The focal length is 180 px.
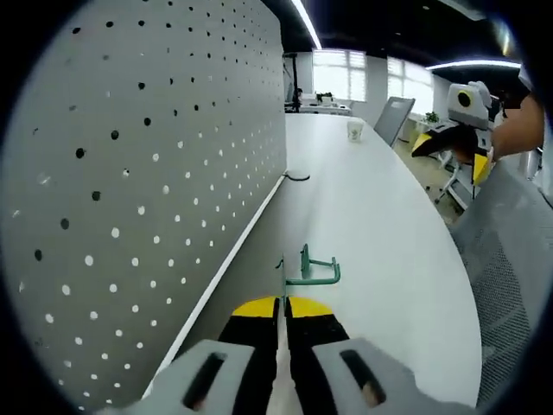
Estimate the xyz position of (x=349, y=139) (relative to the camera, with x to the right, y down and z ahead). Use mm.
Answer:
(293, -300, 682)

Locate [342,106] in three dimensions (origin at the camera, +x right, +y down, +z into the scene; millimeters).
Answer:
(1274, -2112, 3092)

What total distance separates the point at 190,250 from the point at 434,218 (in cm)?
40.2

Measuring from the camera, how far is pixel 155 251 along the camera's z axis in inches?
4.29

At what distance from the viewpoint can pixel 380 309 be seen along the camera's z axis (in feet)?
0.502

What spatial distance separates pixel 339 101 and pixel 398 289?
5.702m

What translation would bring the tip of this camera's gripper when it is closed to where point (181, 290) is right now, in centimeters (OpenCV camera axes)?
(-8.7, 2.2, 1.5)

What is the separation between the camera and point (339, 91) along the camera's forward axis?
4.292 metres

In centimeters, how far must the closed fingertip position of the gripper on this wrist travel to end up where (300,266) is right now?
9.3

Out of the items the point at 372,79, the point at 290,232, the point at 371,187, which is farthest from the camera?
the point at 372,79

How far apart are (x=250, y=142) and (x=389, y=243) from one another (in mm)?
243

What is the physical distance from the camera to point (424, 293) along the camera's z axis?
153mm

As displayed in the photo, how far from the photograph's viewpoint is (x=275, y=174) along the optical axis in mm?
351

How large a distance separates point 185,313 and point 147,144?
15.2 centimetres

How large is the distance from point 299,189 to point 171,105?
0.292m

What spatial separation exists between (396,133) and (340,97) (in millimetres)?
4963

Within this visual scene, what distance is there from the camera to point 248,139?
0.737ft

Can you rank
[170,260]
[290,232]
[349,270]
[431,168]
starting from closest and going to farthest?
[170,260] → [349,270] → [290,232] → [431,168]

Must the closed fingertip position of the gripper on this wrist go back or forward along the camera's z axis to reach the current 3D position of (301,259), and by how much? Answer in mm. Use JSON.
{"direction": "forward", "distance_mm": 90}

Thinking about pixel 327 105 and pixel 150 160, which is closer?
pixel 150 160

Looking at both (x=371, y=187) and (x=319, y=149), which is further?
(x=319, y=149)

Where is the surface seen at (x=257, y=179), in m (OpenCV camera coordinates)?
(-0.033, -0.049, 0.274)

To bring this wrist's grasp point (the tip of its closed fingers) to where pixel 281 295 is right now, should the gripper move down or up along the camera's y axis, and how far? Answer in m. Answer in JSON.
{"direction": "down", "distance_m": 0.039}

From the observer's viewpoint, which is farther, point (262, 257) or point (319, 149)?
point (319, 149)

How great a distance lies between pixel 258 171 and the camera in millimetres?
273

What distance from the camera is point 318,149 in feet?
1.920

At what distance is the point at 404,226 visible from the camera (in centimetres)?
25.5
